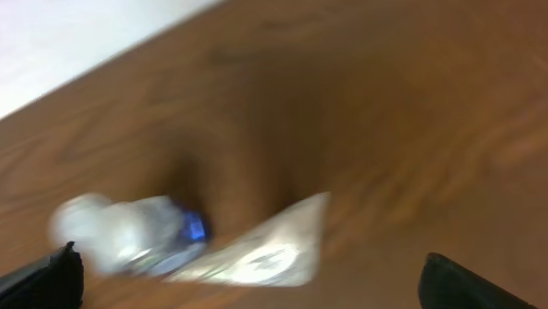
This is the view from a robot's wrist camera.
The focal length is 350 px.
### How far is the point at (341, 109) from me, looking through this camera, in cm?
39 centimeters

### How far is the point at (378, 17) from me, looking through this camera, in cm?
42 centimeters

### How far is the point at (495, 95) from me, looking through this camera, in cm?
37 centimeters

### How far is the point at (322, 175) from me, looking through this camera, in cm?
37 centimeters

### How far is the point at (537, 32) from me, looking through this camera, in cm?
39 centimeters

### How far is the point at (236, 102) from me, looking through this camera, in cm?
41 centimeters

